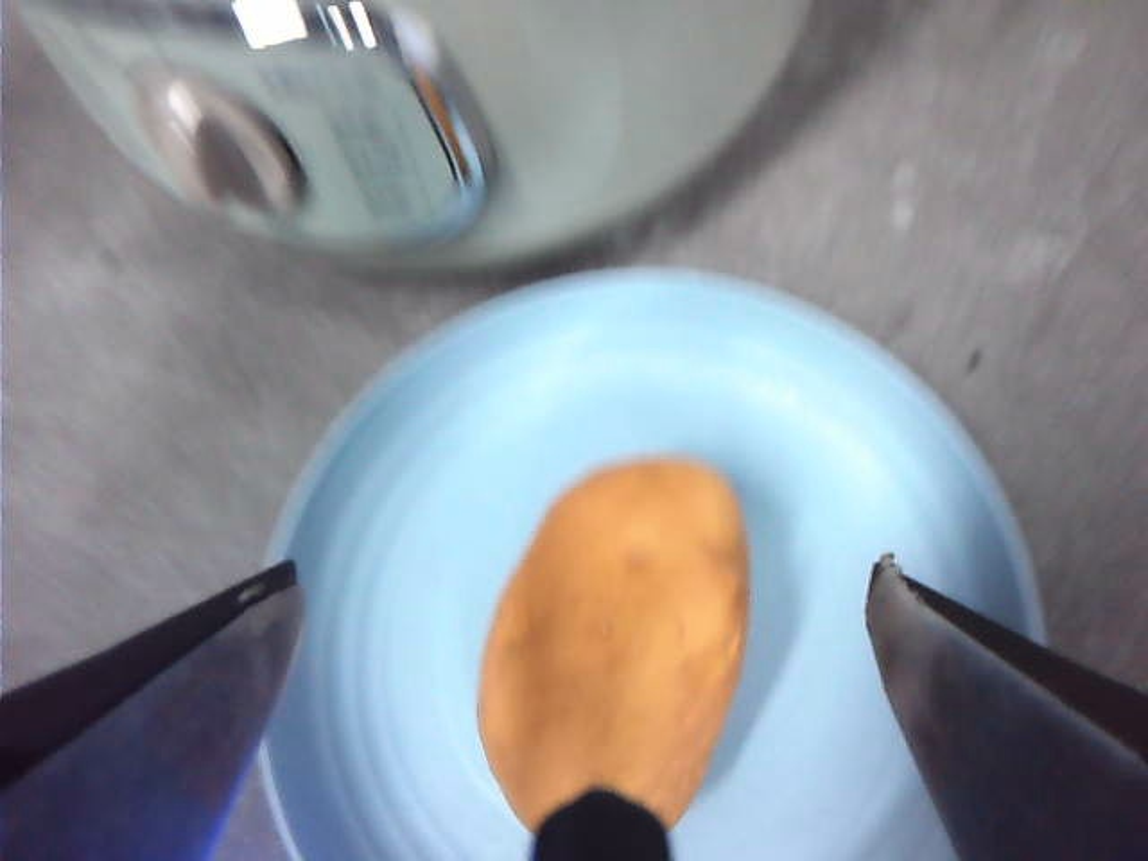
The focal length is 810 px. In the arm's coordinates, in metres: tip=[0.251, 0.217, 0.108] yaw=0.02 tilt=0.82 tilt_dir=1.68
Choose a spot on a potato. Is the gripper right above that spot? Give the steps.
Potato: pixel (619, 635)
Spot straight below the gripper: (603, 633)
Error right in the image ≈ 0.003 m
Error up in the image ≈ -0.001 m
Image right, in the arm's axes = (cos(yaw), sin(yaw)) = (cos(0.02), sin(0.02)) = (1.000, 0.020)
Image up, in the arm's axes = (-sin(yaw), cos(yaw)) = (-0.020, 1.000)
Move = error right × image right + error up × image up = 0.003 × (1.000, 0.020) + (-0.001) × (-0.020, 1.000) = (0.003, -0.001) m
Target = tip + move = (0.251, 0.217) + (0.003, -0.001) = (0.254, 0.216) m
Length of the move = √(0.003² + (-0.001)²) = 0.003 m
Lined up (within 0.02 m)? 0.003 < 0.02, so yes
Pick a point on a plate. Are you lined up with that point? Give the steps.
Plate: pixel (843, 413)
Spot straight below the gripper: (603, 633)
Error right in the image ≈ 0.067 m
Error up in the image ≈ 0.073 m
Image right, in the arm's axes = (cos(yaw), sin(yaw)) = (cos(0.02), sin(0.02)) = (1.000, 0.020)
Image up, in the arm's axes = (-sin(yaw), cos(yaw)) = (-0.020, 1.000)
Move = error right × image right + error up × image up = 0.067 × (1.000, 0.020) + 0.073 × (-0.020, 1.000) = (0.066, 0.074) m
Target = tip + move = (0.251, 0.217) + (0.066, 0.074) = (0.317, 0.291) m
Length of the move = √(0.066² + 0.074²) = 0.099 m
Lined up (within 0.02 m)? 0.099 ≥ 0.02, so no
